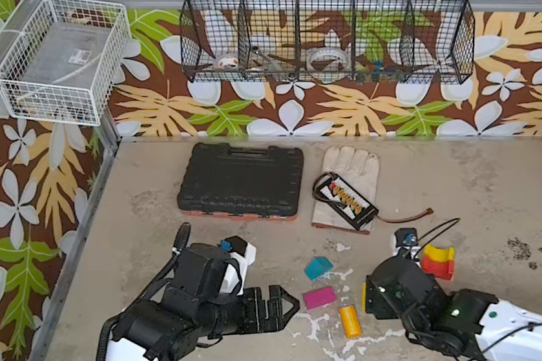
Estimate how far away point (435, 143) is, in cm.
123.9
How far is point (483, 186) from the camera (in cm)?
113.5
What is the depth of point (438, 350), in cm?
61.4
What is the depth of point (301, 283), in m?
0.976
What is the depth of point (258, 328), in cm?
67.5
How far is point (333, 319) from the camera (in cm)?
92.5
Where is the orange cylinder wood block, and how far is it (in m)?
(353, 326), 0.902 m
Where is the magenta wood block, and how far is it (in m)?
(314, 299), 0.958 m
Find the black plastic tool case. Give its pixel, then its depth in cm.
(218, 179), 109.4 cm
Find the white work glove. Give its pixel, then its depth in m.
(358, 168), 1.151 m
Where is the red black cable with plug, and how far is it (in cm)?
(429, 210), 108.3 cm
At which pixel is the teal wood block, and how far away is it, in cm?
(314, 269), 97.7 cm
